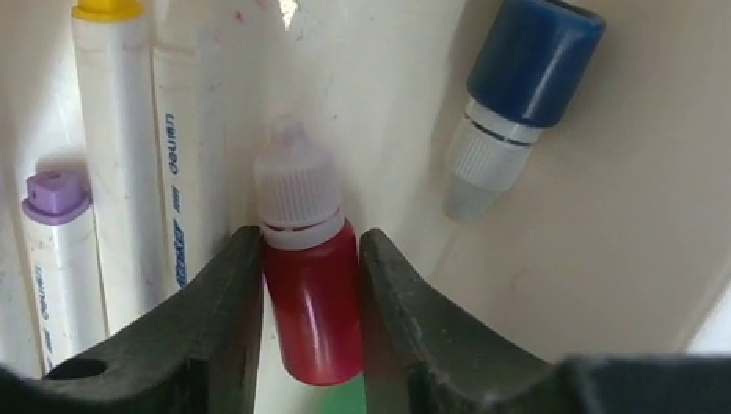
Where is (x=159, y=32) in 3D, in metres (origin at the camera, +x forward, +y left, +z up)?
(0.123, 0.039, 0.033)

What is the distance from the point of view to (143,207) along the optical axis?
13.2 centimetres

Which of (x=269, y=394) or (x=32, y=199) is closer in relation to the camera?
(x=32, y=199)

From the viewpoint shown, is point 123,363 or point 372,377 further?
point 372,377

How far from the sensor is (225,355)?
0.09m

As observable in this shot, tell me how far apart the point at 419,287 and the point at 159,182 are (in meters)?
0.06

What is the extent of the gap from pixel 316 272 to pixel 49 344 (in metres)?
0.06

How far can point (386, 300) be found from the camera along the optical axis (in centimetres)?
10.1

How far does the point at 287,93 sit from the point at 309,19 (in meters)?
0.02

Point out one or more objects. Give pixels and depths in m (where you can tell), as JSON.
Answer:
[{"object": "white cap", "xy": [298, 190], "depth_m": 0.130}, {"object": "blue-capped bottle", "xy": [521, 80]}]

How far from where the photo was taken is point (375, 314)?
10.5 cm

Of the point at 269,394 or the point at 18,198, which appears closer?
the point at 18,198

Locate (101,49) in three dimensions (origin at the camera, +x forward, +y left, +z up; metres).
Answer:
(0.116, 0.047, 0.028)

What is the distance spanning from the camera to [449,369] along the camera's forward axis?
0.07m

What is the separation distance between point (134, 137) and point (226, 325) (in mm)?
51

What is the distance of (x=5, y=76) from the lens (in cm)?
12.1

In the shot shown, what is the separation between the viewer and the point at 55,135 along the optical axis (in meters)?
0.13

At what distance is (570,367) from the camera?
3.6 cm
